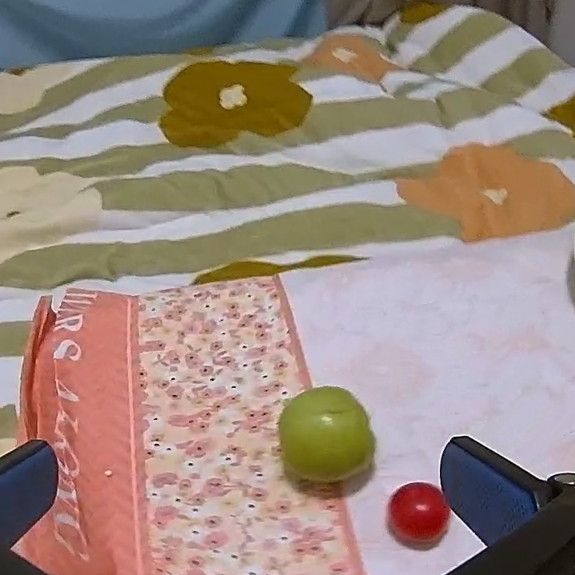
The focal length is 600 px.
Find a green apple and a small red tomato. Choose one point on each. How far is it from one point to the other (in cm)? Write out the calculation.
Green apple: pixel (323, 426), depth ≈ 30.2 cm
Small red tomato: pixel (417, 506), depth ≈ 28.4 cm
Gap in the image plane ≈ 6.2 cm
Depth gap = 30.2 - 28.4 = 1.8 cm
Straight-line distance = √(gap in the image plane² + depth gap²) = √(6.2² + 1.8²) = 6.5 cm
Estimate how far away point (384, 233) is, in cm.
75.9
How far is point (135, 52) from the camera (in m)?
1.43
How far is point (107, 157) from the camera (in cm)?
93.3
